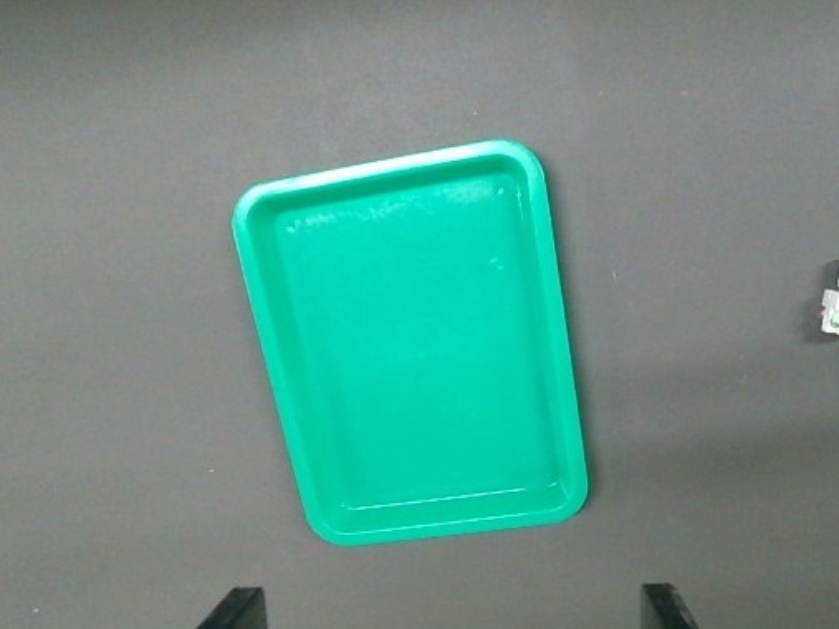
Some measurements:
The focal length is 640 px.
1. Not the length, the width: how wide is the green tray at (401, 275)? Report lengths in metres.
About 0.265 metres across.
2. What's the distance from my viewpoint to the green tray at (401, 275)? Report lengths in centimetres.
56.5 centimetres from the camera.
